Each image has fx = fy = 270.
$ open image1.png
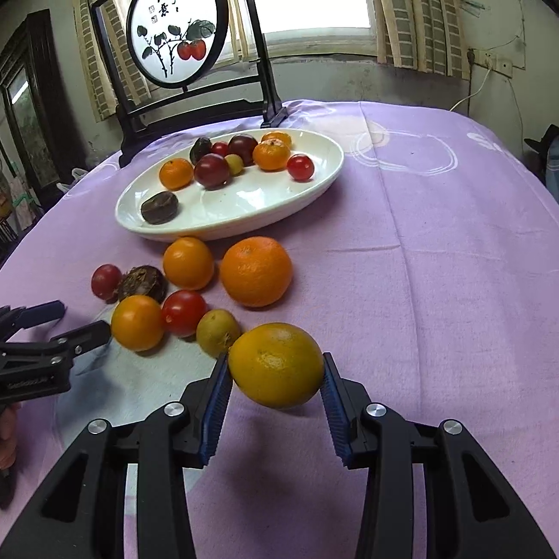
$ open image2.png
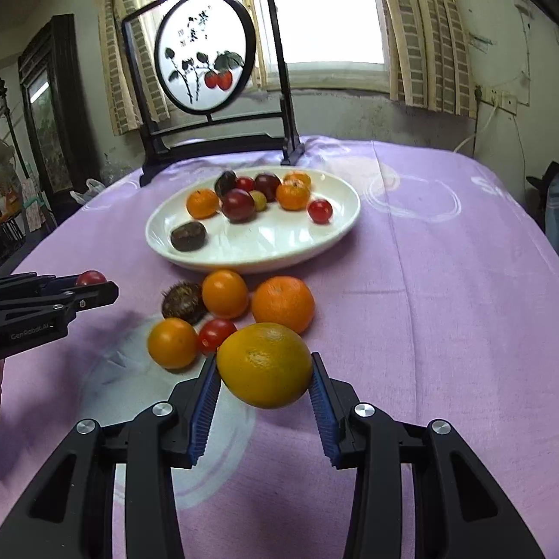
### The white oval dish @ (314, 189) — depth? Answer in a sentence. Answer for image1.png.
The distance between the lens and the white oval dish @ (314, 189) is 19.1 cm.

